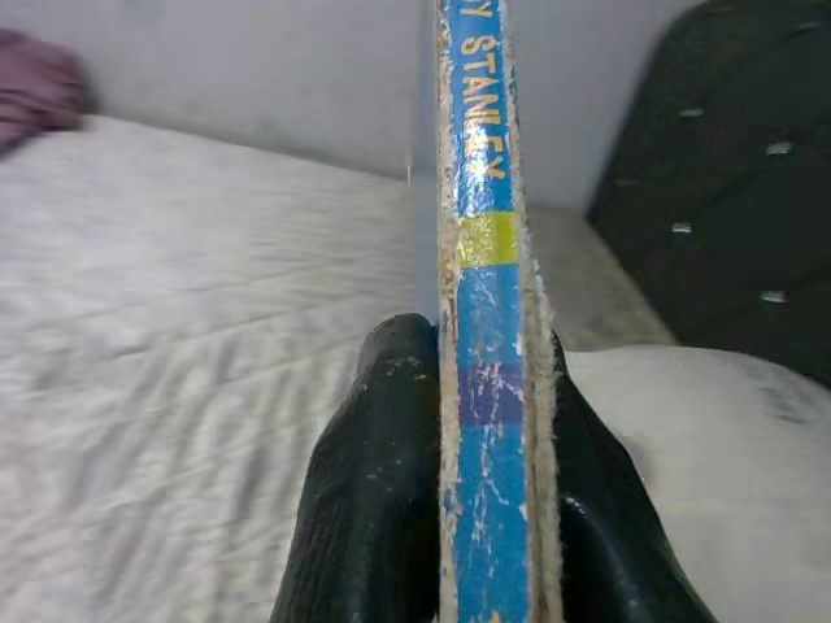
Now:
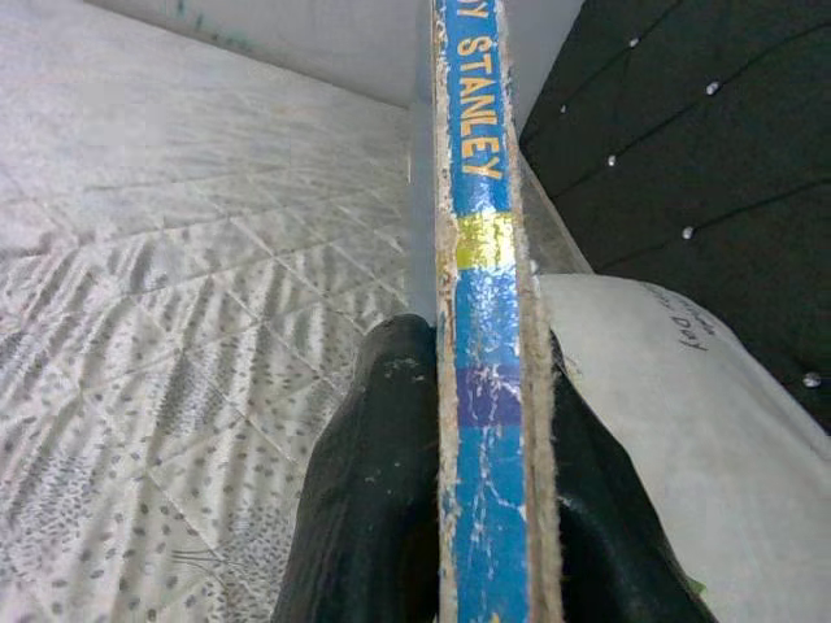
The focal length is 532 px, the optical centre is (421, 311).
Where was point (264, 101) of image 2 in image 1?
[340, 201]
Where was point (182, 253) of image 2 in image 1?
[264, 344]
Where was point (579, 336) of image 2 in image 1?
[657, 412]
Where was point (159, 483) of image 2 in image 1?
[234, 570]
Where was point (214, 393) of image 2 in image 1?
[288, 479]
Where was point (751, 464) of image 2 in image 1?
out of view
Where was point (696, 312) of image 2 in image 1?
[794, 382]
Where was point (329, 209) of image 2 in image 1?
[398, 295]
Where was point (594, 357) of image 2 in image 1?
[673, 434]
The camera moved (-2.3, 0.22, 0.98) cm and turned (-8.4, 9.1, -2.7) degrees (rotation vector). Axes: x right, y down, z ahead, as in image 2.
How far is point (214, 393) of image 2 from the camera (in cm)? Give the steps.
Same point in image 1: (288, 479)
Lens distortion: small
With the camera's turn undone = (288, 479) rotated by (8.4, -9.1, 2.7) degrees = (194, 395)
Parallax in x = 194 - 214 = -20 px
Pixels from centre = 194 - 421 = -227 px
Depth = (focal length · move right - pixels from centre · move ahead) / parallax = (532 · (-2.3) - (-227) · 0.98) / (-20) = (-1223.6 - (-222.46)) / (-20) = -1001.14 / (-20) = 50.1 cm
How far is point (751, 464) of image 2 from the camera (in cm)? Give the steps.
Same point in image 1: out of view, so can't triangulate
Estimated depth ≈ 44.4 cm
